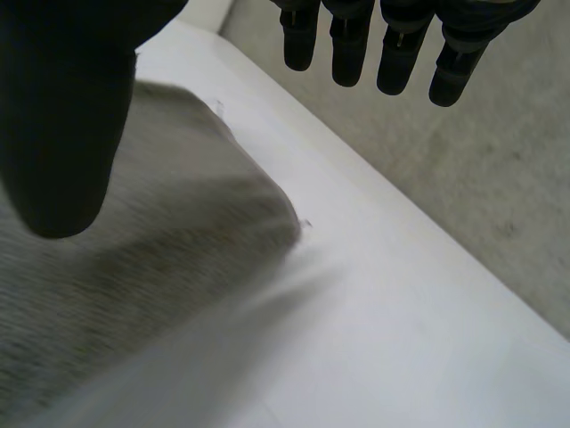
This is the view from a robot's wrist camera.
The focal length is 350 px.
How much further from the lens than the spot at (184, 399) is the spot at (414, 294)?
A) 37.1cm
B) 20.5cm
B
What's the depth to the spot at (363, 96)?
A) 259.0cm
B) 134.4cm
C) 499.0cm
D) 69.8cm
D
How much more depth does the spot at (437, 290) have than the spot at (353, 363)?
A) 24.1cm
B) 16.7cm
B
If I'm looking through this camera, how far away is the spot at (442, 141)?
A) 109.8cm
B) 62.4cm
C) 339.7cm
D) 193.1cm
B
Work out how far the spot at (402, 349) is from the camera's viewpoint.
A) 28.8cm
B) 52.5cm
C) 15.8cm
A
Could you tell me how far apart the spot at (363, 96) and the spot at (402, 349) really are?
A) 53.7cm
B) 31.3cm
A
